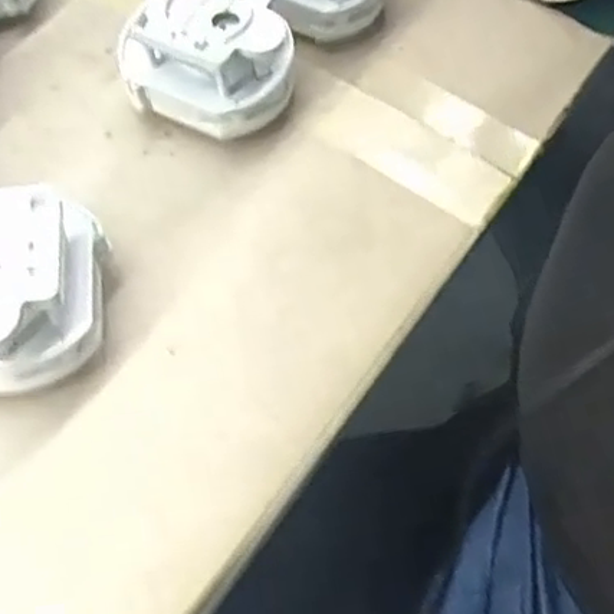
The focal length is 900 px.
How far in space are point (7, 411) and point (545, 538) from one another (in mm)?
248

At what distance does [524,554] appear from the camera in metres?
0.452

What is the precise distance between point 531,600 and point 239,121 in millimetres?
272

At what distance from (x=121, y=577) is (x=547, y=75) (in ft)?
0.895

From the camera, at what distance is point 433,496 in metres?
0.511

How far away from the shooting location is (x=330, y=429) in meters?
0.331

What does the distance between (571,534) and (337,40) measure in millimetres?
246

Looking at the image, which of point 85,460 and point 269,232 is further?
point 269,232

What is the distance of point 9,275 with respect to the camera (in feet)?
0.995

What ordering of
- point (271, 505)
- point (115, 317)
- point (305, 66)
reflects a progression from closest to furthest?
point (271, 505)
point (115, 317)
point (305, 66)

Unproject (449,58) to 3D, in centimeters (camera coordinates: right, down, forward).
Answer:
(6.6, -11.5, 40.6)

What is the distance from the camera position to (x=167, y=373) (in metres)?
0.342

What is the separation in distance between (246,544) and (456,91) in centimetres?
21.4

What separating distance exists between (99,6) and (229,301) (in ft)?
0.523

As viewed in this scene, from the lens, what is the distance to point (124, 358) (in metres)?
0.344

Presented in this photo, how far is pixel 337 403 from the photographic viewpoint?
333 mm

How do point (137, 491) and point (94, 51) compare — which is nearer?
point (137, 491)

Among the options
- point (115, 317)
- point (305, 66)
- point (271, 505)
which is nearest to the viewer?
point (271, 505)

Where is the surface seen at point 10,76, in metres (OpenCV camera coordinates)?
(-0.126, -0.099, 0.395)

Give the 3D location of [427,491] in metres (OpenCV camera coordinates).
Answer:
(0.069, 0.102, 0.513)

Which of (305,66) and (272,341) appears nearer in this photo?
(272,341)

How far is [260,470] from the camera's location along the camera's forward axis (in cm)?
32.1

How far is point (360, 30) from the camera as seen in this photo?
40.0 cm
